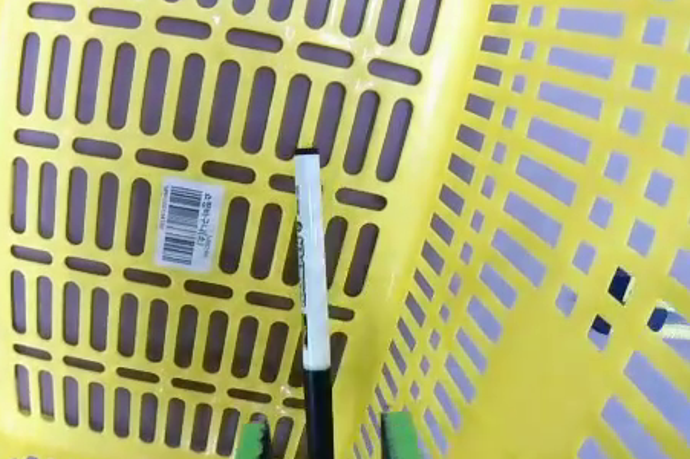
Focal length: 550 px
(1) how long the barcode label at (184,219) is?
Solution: close to 3.8 centimetres
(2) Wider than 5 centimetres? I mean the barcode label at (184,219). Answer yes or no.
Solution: No
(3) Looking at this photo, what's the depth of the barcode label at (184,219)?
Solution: 22.8 centimetres from the camera.
